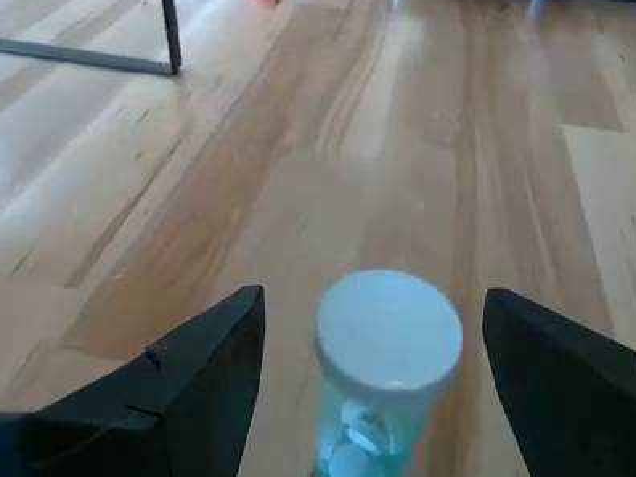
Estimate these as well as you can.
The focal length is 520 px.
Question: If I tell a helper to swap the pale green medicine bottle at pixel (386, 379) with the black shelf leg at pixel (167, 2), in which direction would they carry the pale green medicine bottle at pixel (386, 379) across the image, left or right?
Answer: left

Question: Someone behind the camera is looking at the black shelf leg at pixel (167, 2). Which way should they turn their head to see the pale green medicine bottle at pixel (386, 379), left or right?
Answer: right

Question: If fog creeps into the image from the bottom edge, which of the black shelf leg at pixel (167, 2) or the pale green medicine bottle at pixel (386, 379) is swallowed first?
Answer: the pale green medicine bottle

